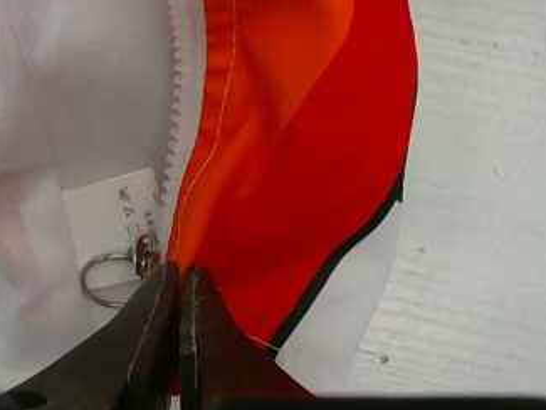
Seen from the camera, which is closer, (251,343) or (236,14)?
(251,343)

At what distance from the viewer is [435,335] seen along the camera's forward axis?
0.201m

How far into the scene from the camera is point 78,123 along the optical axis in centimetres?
16.2

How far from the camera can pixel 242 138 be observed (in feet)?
0.482

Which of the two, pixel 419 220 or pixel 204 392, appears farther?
pixel 419 220

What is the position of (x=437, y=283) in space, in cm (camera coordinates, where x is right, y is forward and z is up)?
(4.8, 19.9, -2.3)

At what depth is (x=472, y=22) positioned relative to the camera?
0.188 m

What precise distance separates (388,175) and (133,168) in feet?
0.225

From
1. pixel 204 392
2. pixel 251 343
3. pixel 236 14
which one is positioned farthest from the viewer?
pixel 236 14

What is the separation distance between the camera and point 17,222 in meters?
0.170

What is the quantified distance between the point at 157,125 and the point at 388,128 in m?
0.059

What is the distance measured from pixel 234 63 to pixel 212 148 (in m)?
0.019

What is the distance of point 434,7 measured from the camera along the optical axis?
0.611ft

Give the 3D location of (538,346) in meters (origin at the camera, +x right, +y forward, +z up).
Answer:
(0.079, 0.204, -0.042)

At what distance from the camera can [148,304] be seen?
116 millimetres

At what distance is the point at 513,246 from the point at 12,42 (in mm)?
147

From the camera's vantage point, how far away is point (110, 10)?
145 millimetres

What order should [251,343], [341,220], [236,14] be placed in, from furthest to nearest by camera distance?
[341,220] → [236,14] → [251,343]

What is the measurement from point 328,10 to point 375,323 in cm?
10.1

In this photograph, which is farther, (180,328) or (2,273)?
(2,273)

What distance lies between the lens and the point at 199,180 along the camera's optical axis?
0.487ft

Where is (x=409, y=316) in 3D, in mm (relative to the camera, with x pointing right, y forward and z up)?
(40, 200, -33)

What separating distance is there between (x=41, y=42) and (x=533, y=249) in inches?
5.80
